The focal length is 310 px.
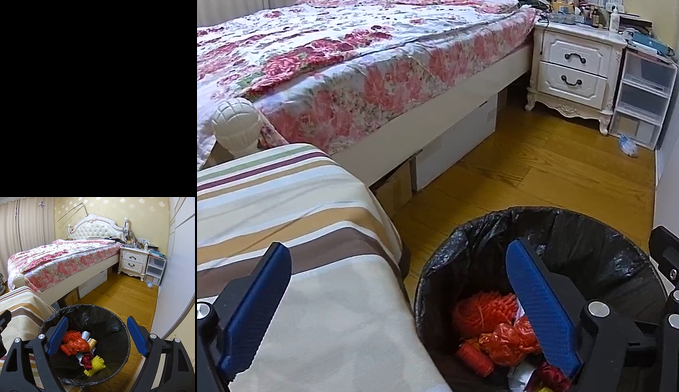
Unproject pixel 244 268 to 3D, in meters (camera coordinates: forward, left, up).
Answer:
(0.204, 0.147, -0.060)

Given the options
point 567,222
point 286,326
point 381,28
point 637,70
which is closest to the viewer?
point 286,326

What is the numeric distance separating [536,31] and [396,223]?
127.5 centimetres

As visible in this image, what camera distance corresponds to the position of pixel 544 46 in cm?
151.3

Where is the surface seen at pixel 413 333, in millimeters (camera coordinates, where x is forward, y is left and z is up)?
(185, 14, -87)

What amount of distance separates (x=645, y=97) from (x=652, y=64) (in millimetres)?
189

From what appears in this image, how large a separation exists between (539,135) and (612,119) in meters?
0.476

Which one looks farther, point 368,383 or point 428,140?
point 428,140

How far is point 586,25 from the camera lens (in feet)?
4.790

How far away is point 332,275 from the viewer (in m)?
0.209

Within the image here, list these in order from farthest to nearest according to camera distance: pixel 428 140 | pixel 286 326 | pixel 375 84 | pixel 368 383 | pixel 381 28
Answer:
1. pixel 428 140
2. pixel 381 28
3. pixel 375 84
4. pixel 286 326
5. pixel 368 383

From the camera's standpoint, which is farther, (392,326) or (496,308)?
(496,308)

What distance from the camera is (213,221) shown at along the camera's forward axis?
23.9 cm

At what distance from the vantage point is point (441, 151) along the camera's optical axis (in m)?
1.242

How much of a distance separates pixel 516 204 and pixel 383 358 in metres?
1.093

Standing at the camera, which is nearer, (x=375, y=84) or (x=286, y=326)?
(x=286, y=326)

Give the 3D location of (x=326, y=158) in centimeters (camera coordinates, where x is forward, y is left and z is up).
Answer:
(33.1, 12.5, 4.1)

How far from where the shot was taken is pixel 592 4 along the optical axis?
4.910 ft

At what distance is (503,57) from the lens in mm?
1337

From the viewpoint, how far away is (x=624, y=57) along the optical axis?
1333 mm

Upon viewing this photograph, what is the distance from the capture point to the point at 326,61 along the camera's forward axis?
25.09 inches

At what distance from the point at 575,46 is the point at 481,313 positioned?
5.182 ft

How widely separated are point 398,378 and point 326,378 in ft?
0.138
